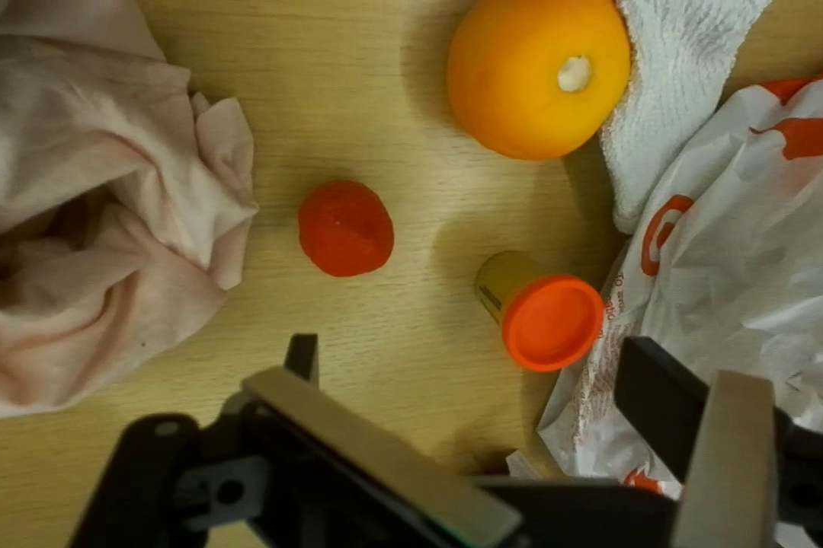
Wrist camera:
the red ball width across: 4 cm
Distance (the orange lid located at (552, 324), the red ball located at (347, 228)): 12 cm
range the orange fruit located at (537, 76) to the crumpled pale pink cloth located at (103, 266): 18 cm
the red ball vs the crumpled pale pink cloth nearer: the crumpled pale pink cloth
